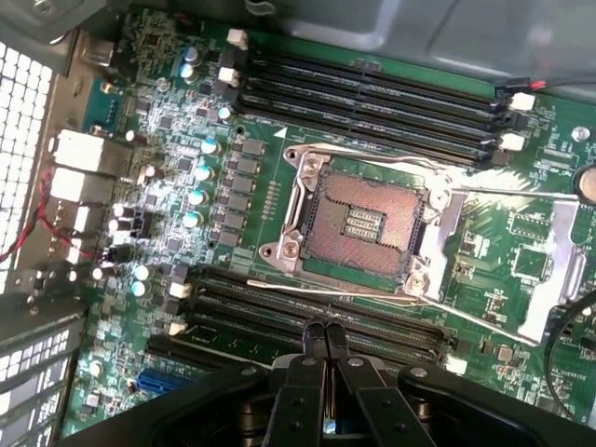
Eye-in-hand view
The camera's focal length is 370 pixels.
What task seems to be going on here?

Assembling or servicing a computer

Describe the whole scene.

A black gripper reaches in from the bottom over a green motherboard mounted inside a metal computer case. The processor socket near the middle has its metal cover swung open, and long black memory slots run above and below it. Small components and metal ports fill the left side, and a few wires are visible near the edges.

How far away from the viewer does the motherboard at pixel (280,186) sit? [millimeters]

205

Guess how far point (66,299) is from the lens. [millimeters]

211

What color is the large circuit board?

The circuit board is green.

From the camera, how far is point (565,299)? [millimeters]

133

